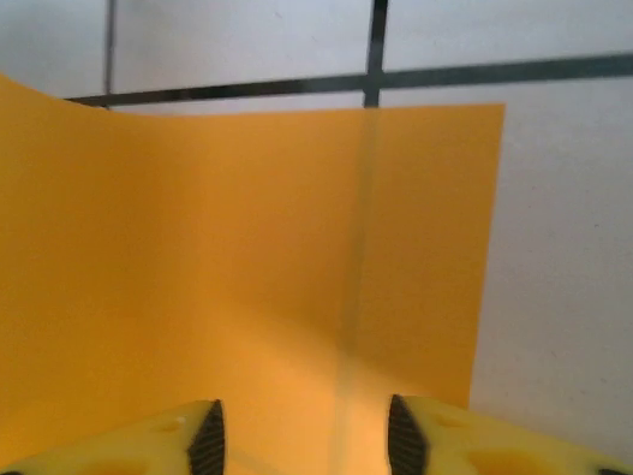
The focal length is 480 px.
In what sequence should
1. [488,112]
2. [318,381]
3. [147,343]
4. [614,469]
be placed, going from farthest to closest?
[147,343] > [318,381] > [488,112] > [614,469]

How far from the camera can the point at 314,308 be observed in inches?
4.54

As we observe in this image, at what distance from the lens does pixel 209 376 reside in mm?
136

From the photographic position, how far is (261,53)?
4.79 inches

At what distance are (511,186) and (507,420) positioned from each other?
0.045 meters

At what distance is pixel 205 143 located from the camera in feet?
0.438

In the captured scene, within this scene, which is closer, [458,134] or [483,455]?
[483,455]

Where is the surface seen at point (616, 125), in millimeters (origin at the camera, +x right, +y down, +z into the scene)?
(50, -19, 81)

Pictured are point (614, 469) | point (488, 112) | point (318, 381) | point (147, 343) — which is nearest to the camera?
point (614, 469)

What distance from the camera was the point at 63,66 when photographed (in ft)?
0.567

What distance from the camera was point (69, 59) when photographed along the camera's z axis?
171mm

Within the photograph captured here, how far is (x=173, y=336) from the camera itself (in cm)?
14.4

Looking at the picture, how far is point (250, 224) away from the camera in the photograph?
12.5 cm

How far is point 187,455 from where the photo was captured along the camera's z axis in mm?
68

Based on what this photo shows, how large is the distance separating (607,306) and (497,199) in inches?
1.03

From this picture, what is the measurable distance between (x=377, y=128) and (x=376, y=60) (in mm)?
15

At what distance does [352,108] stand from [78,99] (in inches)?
4.48

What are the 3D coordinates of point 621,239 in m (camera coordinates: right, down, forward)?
(0.051, 0.000, 0.081)

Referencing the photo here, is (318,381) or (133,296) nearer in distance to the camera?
(318,381)

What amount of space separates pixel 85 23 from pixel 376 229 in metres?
0.133

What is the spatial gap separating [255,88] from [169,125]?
0.112 feet

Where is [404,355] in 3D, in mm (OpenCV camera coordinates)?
(19, 26, 103)

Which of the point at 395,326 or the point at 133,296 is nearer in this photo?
the point at 395,326
